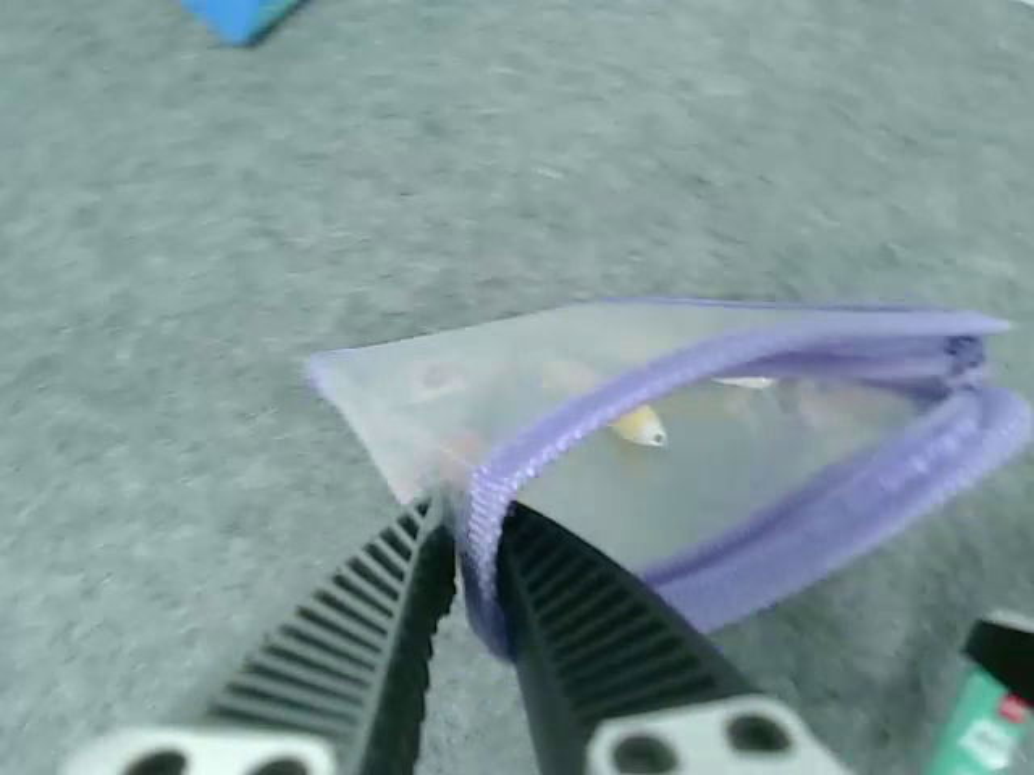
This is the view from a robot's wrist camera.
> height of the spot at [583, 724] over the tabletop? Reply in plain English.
It's 0.222 meters up.
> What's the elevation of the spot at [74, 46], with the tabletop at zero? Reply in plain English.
Its height is 0.000 meters.
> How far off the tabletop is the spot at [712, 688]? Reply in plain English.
It's 0.220 meters up.
